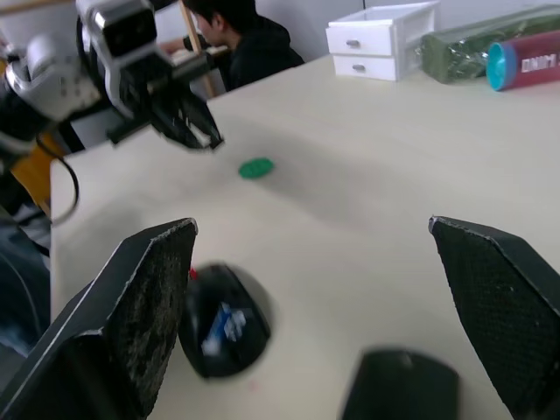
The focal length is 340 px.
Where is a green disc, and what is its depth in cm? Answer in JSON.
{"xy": [256, 166], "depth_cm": 46.0}
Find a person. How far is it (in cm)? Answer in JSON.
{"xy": [236, 34], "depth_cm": 115.2}
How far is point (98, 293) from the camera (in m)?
0.06
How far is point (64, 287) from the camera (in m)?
0.35
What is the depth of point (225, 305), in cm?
24.7
